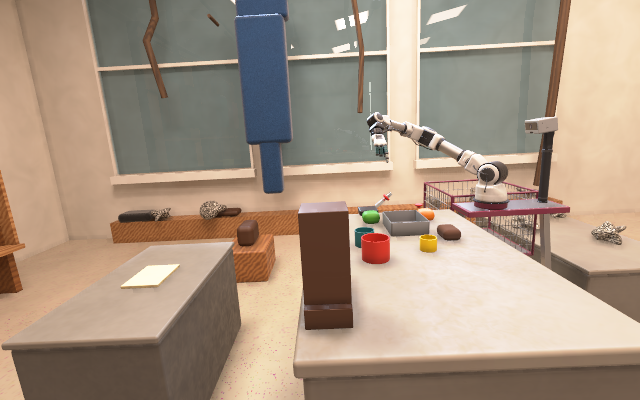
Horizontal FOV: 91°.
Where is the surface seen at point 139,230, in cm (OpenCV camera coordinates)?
(-238.9, 40.4, 419.4)

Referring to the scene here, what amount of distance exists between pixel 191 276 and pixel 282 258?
1.833m

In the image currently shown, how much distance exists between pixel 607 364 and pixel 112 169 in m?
5.025

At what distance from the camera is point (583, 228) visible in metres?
2.471

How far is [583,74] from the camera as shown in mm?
3990

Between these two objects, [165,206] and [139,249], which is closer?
[139,249]

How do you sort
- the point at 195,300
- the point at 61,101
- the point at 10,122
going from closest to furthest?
1. the point at 195,300
2. the point at 10,122
3. the point at 61,101

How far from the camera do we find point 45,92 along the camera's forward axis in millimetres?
4079

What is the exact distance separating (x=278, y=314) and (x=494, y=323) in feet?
6.139

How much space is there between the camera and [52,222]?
4232 millimetres

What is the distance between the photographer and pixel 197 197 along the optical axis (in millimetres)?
4352

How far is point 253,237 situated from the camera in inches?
115.09

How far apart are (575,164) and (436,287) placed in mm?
4603

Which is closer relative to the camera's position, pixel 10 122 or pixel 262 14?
pixel 262 14

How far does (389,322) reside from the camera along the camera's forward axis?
733mm

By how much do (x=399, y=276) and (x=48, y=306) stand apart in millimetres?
3101

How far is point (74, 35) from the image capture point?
3.936 metres

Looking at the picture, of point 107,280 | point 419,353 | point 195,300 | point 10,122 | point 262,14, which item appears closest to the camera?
point 419,353

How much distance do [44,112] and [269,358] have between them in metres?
4.494

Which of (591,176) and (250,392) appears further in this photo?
(591,176)

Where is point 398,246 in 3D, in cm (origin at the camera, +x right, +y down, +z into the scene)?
(29.8, 17.7, 120.3)

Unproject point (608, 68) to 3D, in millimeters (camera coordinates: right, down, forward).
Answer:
(3617, -1649, 3974)

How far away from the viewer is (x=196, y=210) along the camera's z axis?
439.0 cm
